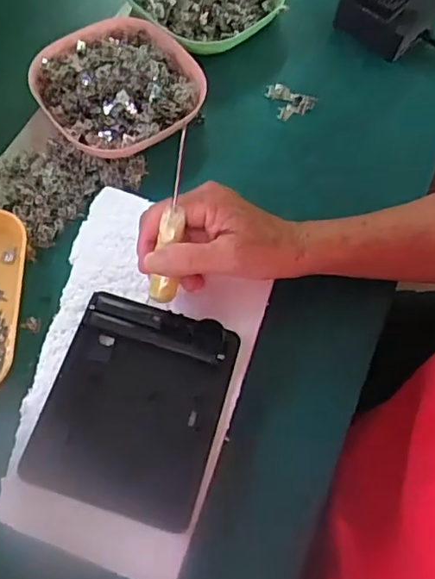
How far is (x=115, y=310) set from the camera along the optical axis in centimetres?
40.7

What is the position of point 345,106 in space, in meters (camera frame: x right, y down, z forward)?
(0.119, -0.171, 0.537)

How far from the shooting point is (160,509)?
368mm

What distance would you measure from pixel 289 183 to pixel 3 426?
295 mm

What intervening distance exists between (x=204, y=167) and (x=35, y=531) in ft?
0.968

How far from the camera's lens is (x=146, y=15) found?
529mm

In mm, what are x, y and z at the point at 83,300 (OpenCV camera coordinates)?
(-97, 7, 419)

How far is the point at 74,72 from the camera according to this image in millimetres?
497

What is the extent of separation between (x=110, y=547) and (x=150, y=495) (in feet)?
0.120

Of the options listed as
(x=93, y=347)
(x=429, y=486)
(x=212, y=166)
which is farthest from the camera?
(x=212, y=166)

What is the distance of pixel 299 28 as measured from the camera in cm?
55.8

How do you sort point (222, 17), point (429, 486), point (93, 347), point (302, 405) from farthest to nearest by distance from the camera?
point (222, 17)
point (302, 405)
point (93, 347)
point (429, 486)

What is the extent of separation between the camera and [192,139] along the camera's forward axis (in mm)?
497

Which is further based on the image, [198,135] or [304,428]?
[198,135]

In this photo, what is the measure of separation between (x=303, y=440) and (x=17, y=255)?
0.830ft

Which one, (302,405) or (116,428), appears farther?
(302,405)

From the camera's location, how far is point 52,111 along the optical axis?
1.581 feet

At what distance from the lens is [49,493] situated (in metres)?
0.364

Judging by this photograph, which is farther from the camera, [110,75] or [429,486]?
[110,75]

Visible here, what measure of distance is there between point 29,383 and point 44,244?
111 mm

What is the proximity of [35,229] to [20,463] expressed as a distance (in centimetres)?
17.5

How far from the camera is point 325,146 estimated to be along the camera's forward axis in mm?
519

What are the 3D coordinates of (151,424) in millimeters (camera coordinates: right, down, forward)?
(-44, 88, 390)
